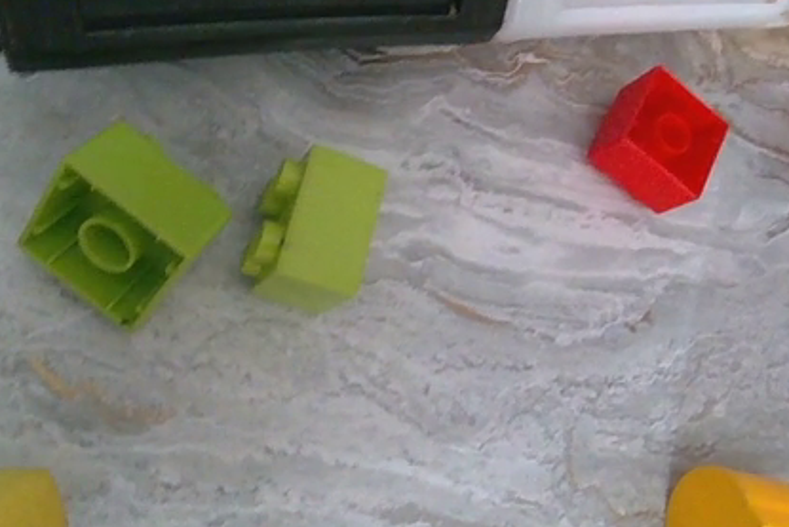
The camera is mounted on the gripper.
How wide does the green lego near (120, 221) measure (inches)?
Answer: roughly 1.3 in
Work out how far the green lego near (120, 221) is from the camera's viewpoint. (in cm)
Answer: roughly 15.3 cm
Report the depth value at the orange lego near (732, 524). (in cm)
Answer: roughly 19.8 cm
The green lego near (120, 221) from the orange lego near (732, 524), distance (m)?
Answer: roughly 0.171 m
